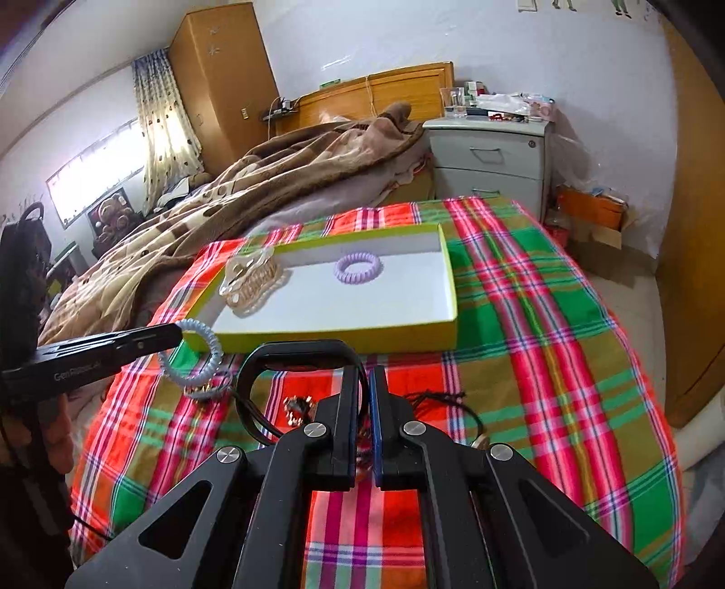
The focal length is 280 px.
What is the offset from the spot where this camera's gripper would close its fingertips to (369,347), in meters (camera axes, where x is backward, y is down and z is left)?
(-0.084, -0.004, -0.006)

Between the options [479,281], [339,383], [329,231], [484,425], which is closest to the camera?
[484,425]

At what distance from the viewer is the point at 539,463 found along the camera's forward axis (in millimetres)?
124

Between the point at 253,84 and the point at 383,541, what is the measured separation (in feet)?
7.964

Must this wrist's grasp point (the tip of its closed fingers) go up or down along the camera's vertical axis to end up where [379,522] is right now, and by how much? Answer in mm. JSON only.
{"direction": "down", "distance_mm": 89}

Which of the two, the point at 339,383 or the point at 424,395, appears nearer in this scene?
the point at 424,395

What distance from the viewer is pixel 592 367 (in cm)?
15.5

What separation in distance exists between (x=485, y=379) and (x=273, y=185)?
68.3 cm

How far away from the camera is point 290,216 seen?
2.058 feet

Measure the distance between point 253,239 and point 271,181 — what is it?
30.1 centimetres

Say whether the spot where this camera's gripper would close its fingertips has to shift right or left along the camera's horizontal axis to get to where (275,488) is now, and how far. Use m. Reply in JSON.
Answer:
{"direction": "left", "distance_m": 0.021}

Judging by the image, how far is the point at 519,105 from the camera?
0.663 m

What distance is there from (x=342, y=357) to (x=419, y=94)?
1362 millimetres

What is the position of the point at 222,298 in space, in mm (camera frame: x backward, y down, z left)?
(-325, -7, 176)

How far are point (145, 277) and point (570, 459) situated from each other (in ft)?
2.342

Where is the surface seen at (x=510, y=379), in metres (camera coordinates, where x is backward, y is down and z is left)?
(-0.173, 0.053, -0.107)

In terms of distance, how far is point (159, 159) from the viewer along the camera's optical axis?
5.756ft

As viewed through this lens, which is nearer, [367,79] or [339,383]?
[339,383]

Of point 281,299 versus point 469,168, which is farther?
point 469,168

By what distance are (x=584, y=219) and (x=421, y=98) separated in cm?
88.2

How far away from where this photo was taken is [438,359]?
0.203 metres

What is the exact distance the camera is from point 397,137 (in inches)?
32.05

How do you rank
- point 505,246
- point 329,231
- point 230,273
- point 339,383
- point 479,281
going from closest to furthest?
point 339,383 < point 479,281 < point 505,246 < point 230,273 < point 329,231

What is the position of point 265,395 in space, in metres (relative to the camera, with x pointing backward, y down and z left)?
(-0.211, 0.074, 0.077)

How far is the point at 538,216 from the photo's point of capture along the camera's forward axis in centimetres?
72.1

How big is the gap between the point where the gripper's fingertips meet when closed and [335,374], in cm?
8.8

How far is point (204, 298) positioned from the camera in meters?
0.301
